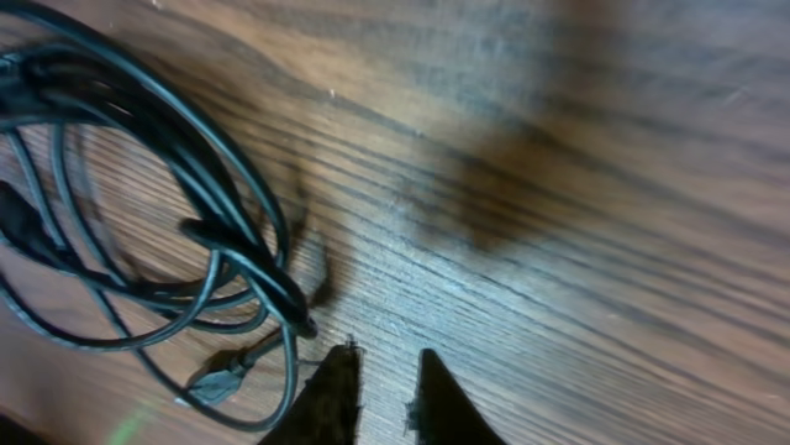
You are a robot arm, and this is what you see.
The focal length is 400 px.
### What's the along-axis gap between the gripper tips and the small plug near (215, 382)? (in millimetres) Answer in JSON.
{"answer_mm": 50}

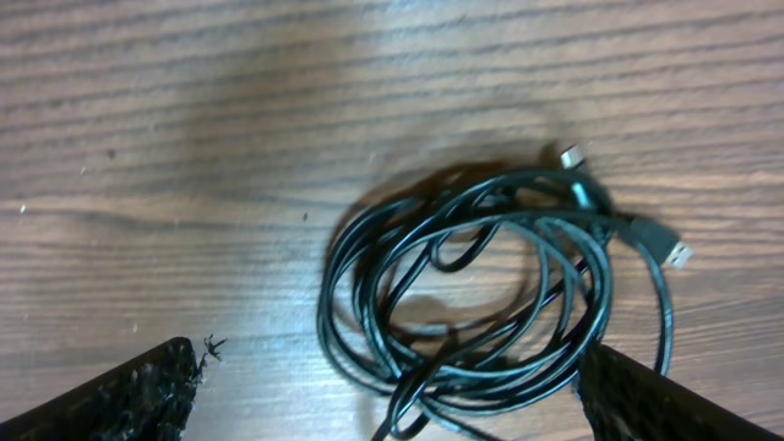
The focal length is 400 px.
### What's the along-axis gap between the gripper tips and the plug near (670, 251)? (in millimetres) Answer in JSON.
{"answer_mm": 90}

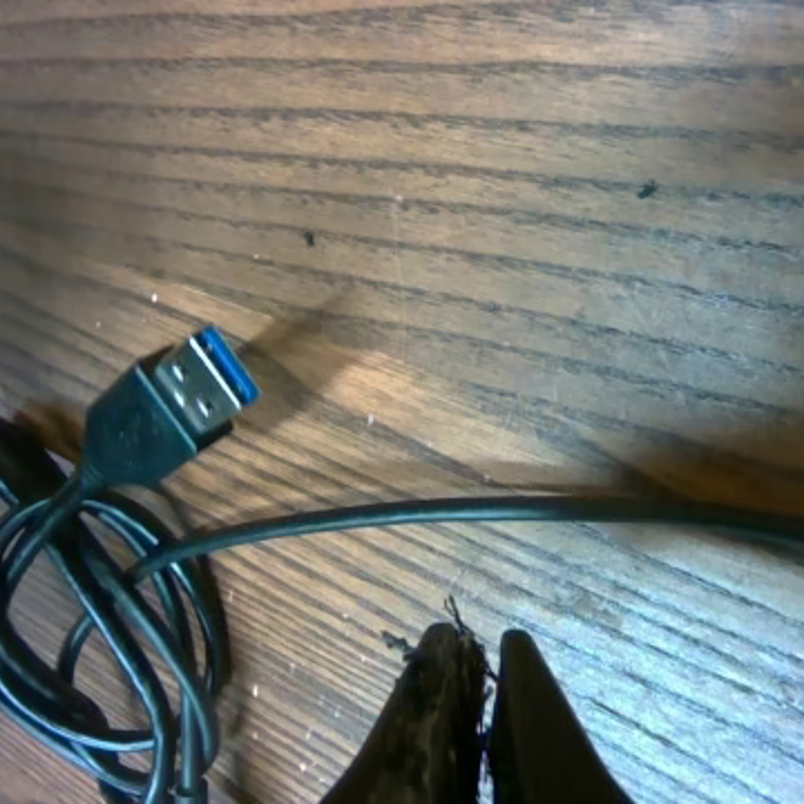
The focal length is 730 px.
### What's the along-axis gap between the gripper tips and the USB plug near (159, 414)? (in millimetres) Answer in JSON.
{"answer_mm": 22}

